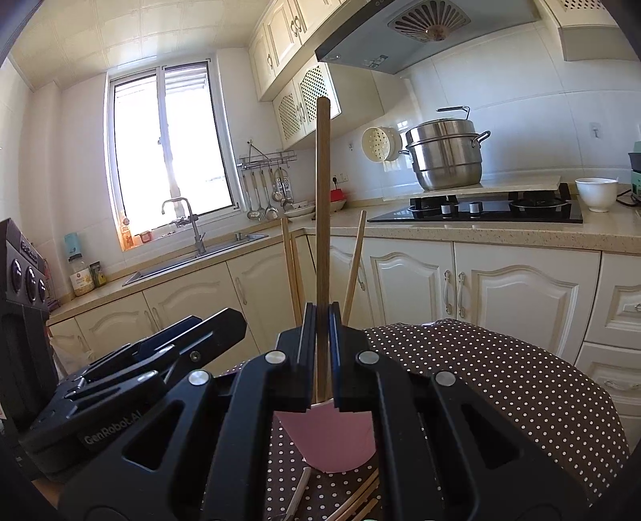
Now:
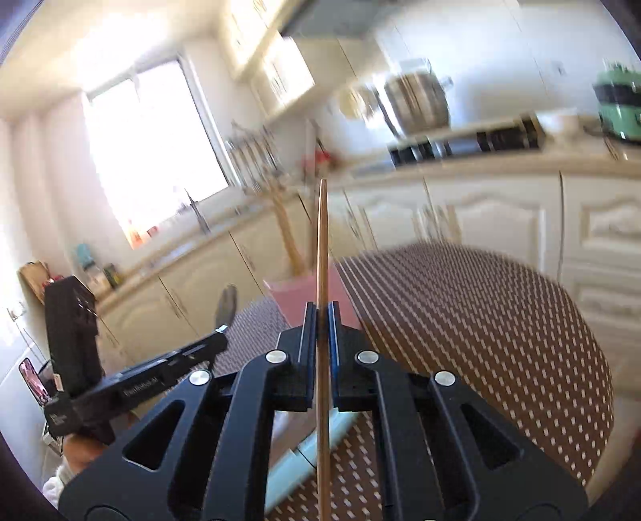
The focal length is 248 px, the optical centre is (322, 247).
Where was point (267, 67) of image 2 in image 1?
[294, 90]
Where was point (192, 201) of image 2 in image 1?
[191, 214]
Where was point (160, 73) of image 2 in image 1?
[186, 75]
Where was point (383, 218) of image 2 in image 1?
[396, 274]
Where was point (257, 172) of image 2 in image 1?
[265, 198]
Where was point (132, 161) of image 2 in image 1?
[140, 159]
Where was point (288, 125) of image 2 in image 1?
[305, 155]
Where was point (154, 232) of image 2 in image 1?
[147, 239]
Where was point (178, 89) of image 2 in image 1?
[201, 95]
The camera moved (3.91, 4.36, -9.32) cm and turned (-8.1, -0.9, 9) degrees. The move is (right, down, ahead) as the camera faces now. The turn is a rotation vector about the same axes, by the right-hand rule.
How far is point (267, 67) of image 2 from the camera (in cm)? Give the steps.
Same point in image 1: (294, 90)
Lens distortion: too large to triangulate
Estimated depth ≈ 133.6 cm
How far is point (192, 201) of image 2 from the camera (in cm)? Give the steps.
Same point in image 1: (191, 214)
Lens distortion: too large to triangulate
Estimated depth ≈ 140.7 cm
